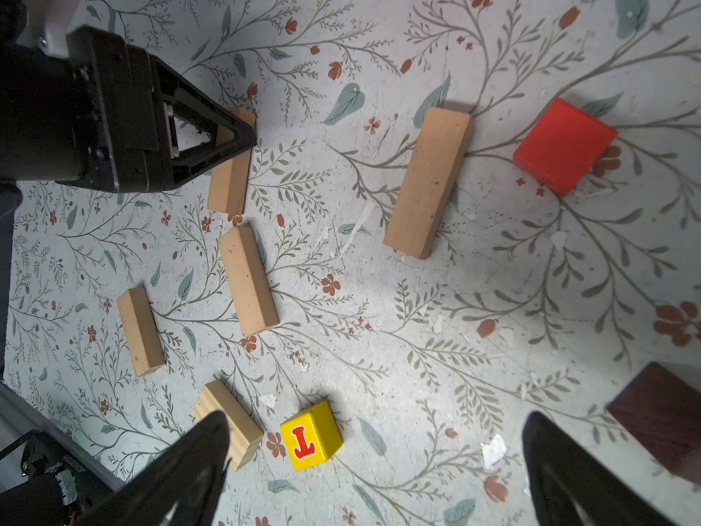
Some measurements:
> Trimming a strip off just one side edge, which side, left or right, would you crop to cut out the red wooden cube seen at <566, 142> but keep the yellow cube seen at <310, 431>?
right
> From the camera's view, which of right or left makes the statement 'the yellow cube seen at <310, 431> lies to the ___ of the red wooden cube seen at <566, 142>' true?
left
